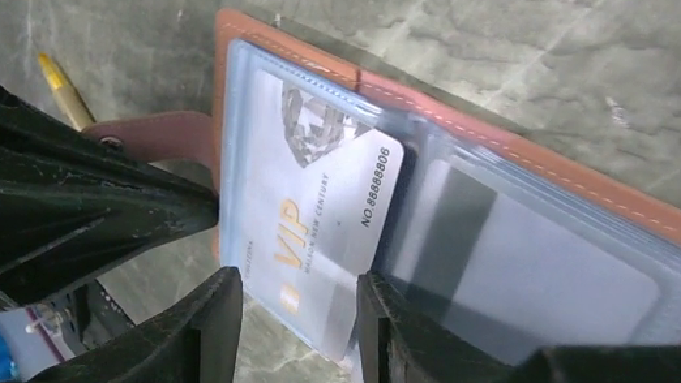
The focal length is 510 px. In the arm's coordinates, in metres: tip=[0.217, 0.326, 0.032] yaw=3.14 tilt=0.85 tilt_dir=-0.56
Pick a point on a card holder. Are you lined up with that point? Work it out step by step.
Card holder: pixel (667, 255)
Where the gripper would land if lowered straight down: (334, 259)
Error right in the image ≈ 0.080 m
Error up in the image ≈ 0.032 m
Image right, in the arm's axes = (cos(yaw), sin(yaw)) = (cos(3.14), sin(3.14)) = (-1.000, 0.002)
Image up, in the arm's axes = (-sin(yaw), cos(yaw)) = (-0.002, -1.000)
Move = error right × image right + error up × image up = 0.080 × (-1.000, 0.002) + 0.032 × (-0.002, -1.000) = (-0.080, -0.032) m
Target = tip + move = (0.217, 0.326) + (-0.080, -0.032) = (0.137, 0.294) m
Length of the move = √((-0.080)² + (-0.032)²) = 0.086 m
Lined up (within 0.02 m)? 0.086 ≥ 0.02, so no
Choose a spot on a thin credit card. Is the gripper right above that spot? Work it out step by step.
Thin credit card: pixel (307, 216)
Where the gripper would land if lowered straight down: (334, 259)
Error right in the image ≈ -0.011 m
Error up in the image ≈ 0.011 m
Image right, in the arm's axes = (cos(yaw), sin(yaw)) = (cos(3.14), sin(3.14)) = (-1.000, 0.002)
Image up, in the arm's axes = (-sin(yaw), cos(yaw)) = (-0.002, -1.000)
Move = error right × image right + error up × image up = -0.011 × (-1.000, 0.002) + 0.011 × (-0.002, -1.000) = (0.011, -0.011) m
Target = tip + move = (0.217, 0.326) + (0.011, -0.011) = (0.228, 0.315) m
Length of the move = √(0.011² + (-0.011)²) = 0.016 m
Lined up (within 0.02 m)? 0.016 < 0.02, so yes
